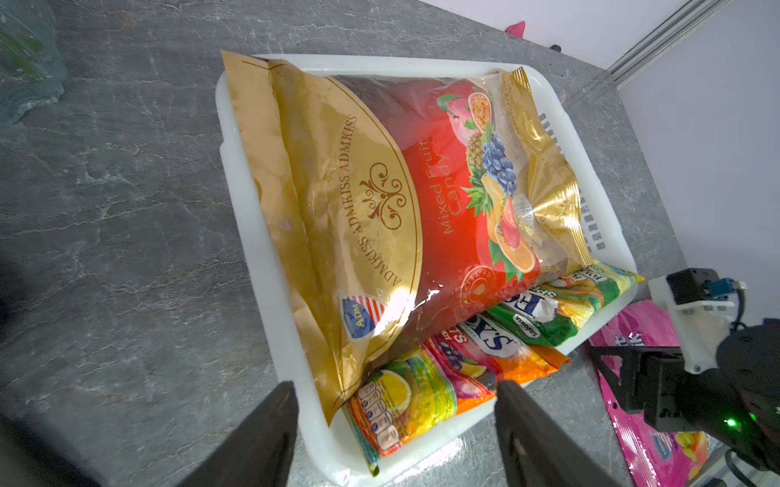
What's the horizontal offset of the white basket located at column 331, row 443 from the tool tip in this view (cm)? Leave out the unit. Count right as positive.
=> -3.3
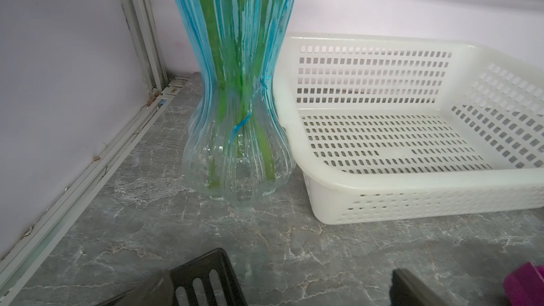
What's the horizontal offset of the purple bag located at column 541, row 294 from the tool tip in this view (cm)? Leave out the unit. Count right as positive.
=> 17.8
